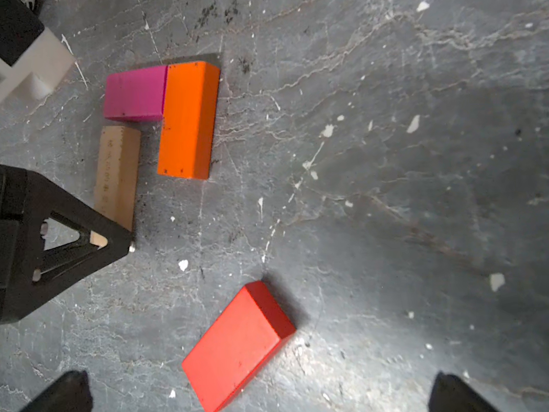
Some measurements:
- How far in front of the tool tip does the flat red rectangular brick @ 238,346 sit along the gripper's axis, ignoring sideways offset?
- About 2.2 inches, forward only.
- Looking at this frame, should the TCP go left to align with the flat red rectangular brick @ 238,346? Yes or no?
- yes
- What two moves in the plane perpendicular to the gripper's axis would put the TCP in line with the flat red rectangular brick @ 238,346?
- Shift 0.5 inches to the left and 1.9 inches down.
